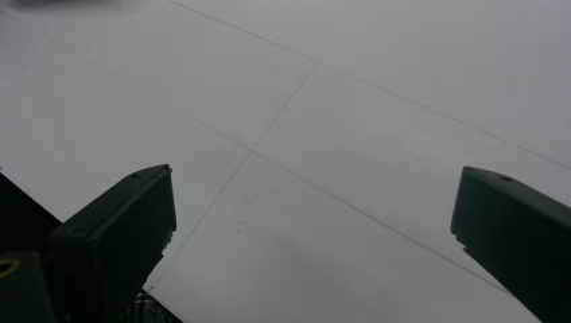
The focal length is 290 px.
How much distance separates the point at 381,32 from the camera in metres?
0.244

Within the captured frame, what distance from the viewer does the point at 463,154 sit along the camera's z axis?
0.195 meters

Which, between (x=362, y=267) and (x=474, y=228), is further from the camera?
(x=362, y=267)

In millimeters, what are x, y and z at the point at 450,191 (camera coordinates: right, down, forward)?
(105, 20, 185)

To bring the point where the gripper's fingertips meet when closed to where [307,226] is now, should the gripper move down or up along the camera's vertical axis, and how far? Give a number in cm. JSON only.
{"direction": "down", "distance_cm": 3.4}

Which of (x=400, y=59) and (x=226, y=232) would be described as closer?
(x=226, y=232)

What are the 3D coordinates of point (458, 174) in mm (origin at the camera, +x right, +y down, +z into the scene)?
(113, 9, 190)

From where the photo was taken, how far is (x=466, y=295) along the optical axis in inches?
6.33

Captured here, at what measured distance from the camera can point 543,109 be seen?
205mm

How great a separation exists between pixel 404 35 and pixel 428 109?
0.074m

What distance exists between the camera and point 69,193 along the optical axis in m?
0.204

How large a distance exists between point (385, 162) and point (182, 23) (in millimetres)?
216

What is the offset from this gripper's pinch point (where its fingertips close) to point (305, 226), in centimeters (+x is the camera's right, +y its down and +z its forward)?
(0.4, 3.4, 7.0)

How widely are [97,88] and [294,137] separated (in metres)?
0.171

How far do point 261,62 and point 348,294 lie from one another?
0.595ft

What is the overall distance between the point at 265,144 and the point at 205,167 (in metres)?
0.045

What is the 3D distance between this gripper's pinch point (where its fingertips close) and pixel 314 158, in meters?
0.090

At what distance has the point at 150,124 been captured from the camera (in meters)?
0.222

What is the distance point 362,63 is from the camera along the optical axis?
0.232m

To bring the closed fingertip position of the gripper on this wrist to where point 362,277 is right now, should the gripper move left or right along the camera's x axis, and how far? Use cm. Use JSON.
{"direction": "right", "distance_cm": 3.6}

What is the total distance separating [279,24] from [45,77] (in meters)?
0.207

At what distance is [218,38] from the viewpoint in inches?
10.02

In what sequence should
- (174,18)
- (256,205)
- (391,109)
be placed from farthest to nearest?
(174,18)
(391,109)
(256,205)

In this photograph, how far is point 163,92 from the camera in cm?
23.4

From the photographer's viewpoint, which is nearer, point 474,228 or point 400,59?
point 474,228

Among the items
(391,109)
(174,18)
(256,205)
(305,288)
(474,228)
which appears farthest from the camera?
(174,18)

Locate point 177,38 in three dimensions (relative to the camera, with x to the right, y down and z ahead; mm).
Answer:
(-96, -109, 258)
